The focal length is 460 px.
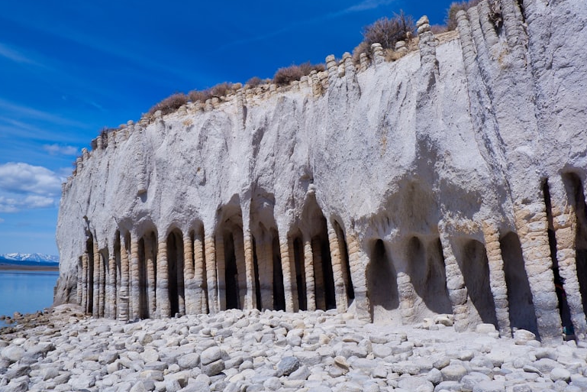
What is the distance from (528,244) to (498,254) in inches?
38.8

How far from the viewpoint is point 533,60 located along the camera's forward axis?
10.0 m

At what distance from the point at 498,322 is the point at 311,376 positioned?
16.3 feet

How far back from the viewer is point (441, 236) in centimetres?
1212

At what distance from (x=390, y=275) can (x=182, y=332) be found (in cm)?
666

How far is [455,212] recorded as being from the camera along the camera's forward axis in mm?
11607

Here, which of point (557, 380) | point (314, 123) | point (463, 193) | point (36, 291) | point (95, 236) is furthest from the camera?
point (36, 291)

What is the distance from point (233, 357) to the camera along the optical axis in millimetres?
9477

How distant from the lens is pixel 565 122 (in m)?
9.42

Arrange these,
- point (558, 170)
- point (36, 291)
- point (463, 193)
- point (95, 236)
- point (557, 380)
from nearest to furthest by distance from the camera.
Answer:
1. point (557, 380)
2. point (558, 170)
3. point (463, 193)
4. point (95, 236)
5. point (36, 291)

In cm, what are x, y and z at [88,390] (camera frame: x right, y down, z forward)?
(-377, 357, 847)

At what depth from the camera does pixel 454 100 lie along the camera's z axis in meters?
11.7

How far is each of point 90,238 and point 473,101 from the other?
75.2 feet

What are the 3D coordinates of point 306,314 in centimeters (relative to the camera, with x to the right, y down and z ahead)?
(41, 383, 1497)

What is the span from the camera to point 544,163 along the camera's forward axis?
9621mm

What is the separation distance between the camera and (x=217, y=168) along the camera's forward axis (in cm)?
1953

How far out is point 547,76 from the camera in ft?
32.1

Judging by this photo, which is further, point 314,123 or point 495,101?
point 314,123

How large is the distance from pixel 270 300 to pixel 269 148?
19.9 ft

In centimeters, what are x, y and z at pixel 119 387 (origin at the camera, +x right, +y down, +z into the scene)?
(-319, 350, 844)

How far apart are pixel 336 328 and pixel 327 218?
4.46 metres

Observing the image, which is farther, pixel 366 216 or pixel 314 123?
pixel 314 123
